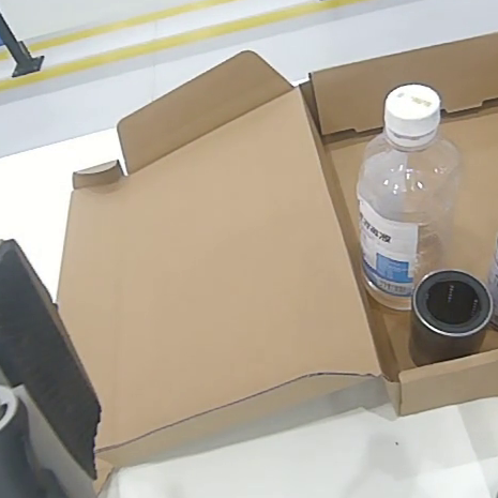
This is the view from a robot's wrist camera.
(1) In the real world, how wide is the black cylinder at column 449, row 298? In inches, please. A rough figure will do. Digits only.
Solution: 2
